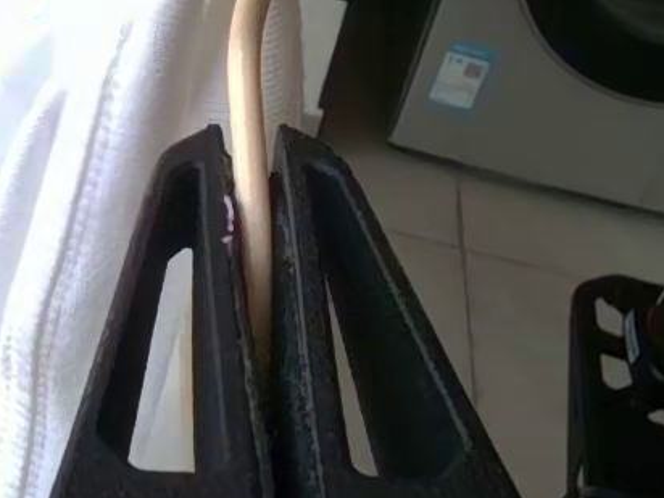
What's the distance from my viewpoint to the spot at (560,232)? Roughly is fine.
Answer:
5 feet
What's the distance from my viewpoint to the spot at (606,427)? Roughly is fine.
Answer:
2 feet
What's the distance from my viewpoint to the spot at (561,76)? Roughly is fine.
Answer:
5 feet
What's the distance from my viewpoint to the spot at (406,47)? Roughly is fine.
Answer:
5 feet
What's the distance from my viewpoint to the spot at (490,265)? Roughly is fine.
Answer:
5 feet
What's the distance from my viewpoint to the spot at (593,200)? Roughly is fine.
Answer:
6 feet
